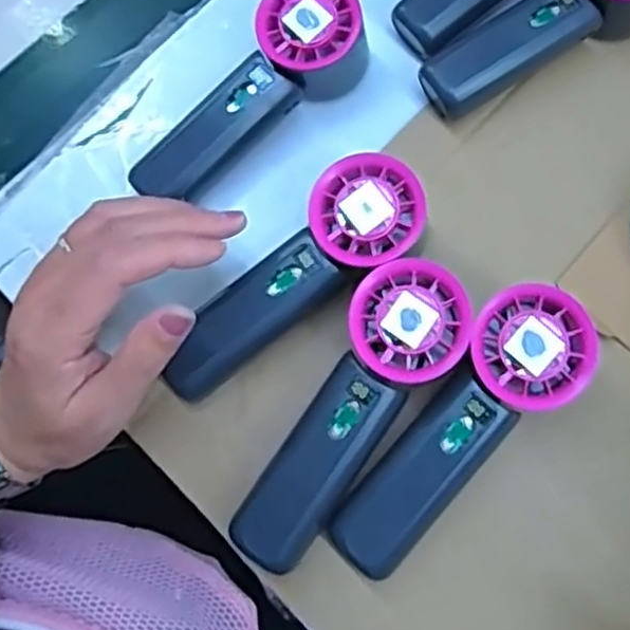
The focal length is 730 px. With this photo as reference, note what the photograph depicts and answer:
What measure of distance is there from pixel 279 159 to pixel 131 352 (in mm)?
151

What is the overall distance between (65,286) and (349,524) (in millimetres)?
166

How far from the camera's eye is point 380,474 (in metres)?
0.352

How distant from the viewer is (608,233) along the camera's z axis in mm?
399

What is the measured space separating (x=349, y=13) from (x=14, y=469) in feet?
0.933

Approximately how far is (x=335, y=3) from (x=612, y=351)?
0.237 meters

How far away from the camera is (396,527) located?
0.346m

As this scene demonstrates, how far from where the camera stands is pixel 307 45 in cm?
37.5

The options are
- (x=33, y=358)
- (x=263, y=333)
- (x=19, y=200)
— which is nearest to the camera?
(x=33, y=358)

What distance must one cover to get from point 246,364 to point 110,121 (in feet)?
0.556

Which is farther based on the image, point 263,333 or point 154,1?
point 154,1

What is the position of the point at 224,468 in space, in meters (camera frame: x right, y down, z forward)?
(-0.045, 0.076, 0.387)

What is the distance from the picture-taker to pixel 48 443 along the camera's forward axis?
0.355 m

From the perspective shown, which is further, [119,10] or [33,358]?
[119,10]

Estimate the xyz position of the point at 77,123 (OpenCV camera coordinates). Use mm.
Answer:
(-139, -114, 433)

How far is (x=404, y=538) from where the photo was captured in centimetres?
34.7

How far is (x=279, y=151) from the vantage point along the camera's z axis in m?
0.418

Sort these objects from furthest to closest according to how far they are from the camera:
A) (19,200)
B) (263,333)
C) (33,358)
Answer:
(19,200)
(263,333)
(33,358)

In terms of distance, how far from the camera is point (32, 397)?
1.108 feet

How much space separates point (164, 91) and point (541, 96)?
22.6 centimetres

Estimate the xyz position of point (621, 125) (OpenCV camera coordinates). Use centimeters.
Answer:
(17.7, -10.9, 40.1)

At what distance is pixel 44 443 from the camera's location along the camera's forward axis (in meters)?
0.356

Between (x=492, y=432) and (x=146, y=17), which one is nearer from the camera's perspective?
(x=492, y=432)
